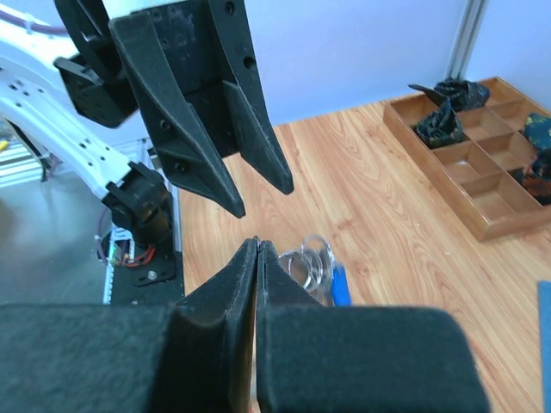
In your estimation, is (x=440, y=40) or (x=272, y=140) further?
(x=440, y=40)

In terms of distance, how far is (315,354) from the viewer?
0.100ft

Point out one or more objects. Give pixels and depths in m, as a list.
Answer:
- blue tag (340,286): 0.479 m

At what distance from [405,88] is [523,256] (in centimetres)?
52.9

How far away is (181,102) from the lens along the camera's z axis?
0.594 feet

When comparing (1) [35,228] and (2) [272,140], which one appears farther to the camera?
(1) [35,228]

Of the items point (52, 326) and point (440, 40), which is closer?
point (52, 326)

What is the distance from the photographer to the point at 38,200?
70.5 cm

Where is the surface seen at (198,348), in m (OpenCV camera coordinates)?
(-0.010, 0.019, 0.044)

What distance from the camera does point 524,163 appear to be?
0.59m

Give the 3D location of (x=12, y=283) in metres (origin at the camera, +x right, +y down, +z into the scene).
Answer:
(-0.448, 0.136, 0.569)

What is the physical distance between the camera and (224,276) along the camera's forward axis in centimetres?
9.9

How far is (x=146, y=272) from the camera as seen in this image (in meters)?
0.55

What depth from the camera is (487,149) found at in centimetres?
61.9

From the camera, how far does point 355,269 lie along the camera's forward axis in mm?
516

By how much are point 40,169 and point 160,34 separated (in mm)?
758

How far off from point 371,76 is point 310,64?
165 millimetres

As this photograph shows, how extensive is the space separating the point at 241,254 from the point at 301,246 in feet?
1.43
